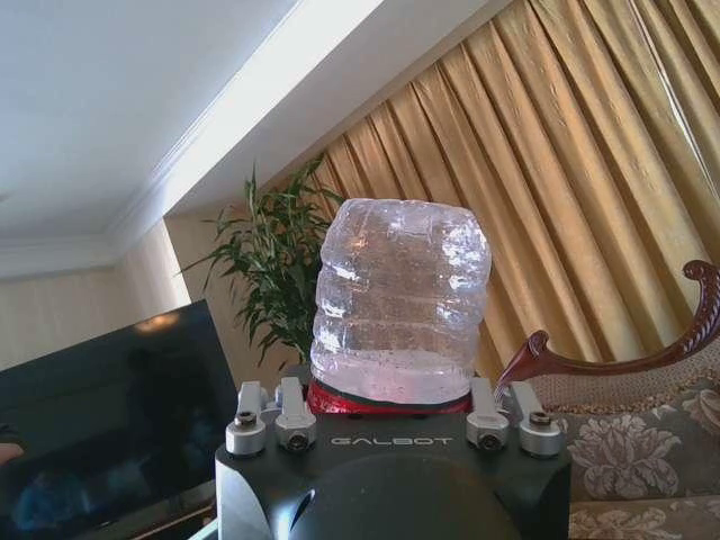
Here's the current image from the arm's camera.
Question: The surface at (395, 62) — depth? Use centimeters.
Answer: The camera is separated from the surface at (395, 62) by 217.4 cm.

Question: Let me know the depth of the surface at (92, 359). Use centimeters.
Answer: The surface at (92, 359) lies at roughly 216.9 cm from the camera.

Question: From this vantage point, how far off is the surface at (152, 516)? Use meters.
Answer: From the viewpoint of this photo, the surface at (152, 516) is 2.149 m away.

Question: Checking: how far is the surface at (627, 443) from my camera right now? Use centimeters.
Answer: The surface at (627, 443) is at a depth of 131.2 cm.

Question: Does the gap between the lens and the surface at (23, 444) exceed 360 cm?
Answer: no

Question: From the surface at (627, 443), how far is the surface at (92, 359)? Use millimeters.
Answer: Measured in 3D, the distance from the surface at (627, 443) to the surface at (92, 359) is 2287 mm.

